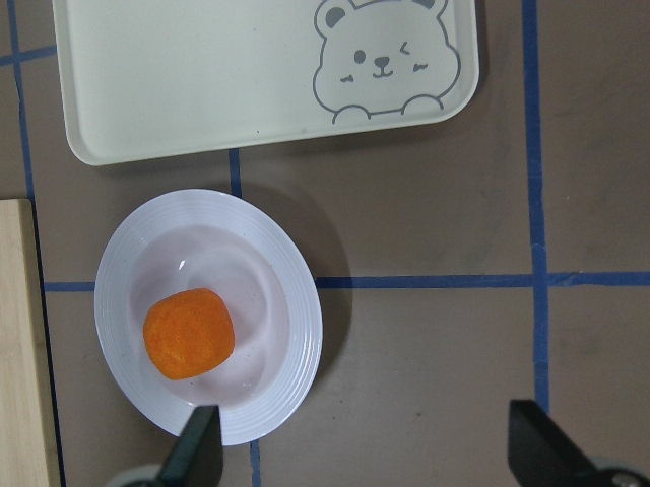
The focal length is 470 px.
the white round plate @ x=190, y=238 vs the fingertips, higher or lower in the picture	higher
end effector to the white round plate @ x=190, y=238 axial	26 centimeters
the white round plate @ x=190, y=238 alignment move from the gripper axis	13 centimeters left; 4 centimeters up
